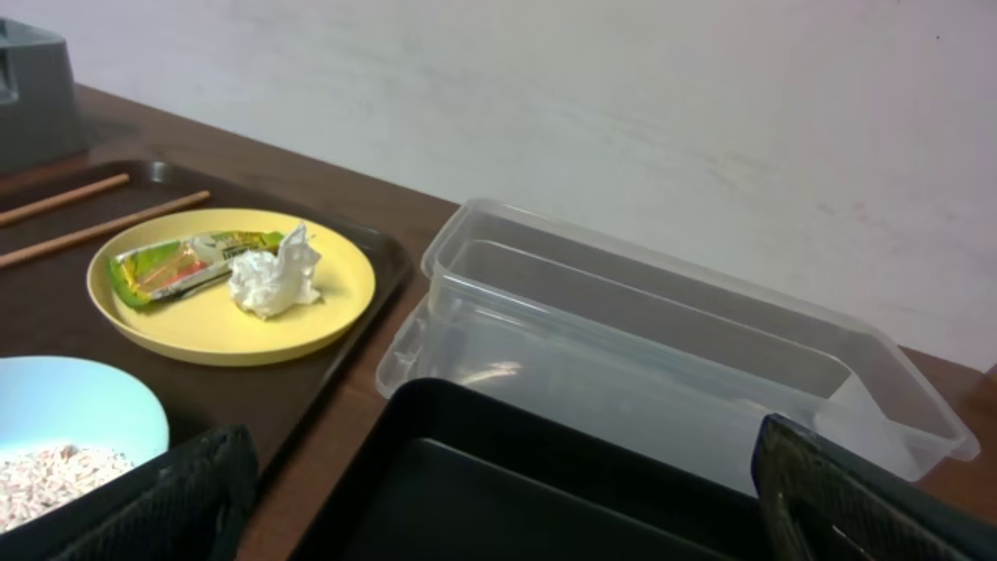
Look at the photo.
Tell me the sideways distance I'd have to cover to line up with the plate at pixel (198, 329). (Unit: inches) A rough figure will do.
8in to the left, roughly.
The white bowl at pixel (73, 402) - right of the hand or not?
no
How far forward of the tool tip is the white bowl, along the tool axis? (Unit: inches) A rough figure will do.
The white bowl is 4in ahead.
gripper pushed 5in where it points... still short of the plate at pixel (198, 329)?
yes
